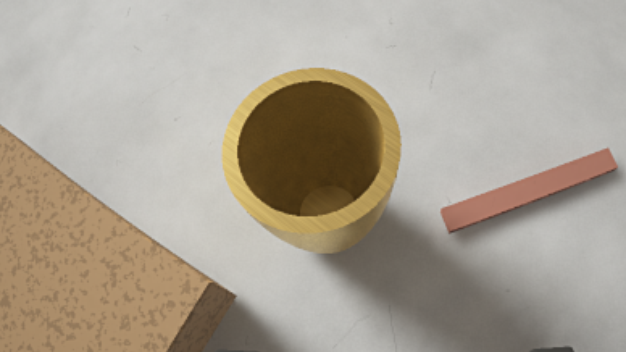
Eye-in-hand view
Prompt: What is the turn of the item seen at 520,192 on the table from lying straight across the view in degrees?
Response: 18

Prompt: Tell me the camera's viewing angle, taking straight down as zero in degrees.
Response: 22

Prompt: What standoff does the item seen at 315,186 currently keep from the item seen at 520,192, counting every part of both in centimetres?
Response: 2.9

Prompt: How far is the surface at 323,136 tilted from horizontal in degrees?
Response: 82

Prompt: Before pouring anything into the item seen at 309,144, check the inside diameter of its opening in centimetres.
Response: 4.4

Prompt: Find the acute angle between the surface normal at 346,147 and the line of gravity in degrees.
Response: 81

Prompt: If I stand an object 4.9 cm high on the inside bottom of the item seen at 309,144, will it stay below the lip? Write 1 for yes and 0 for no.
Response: 1

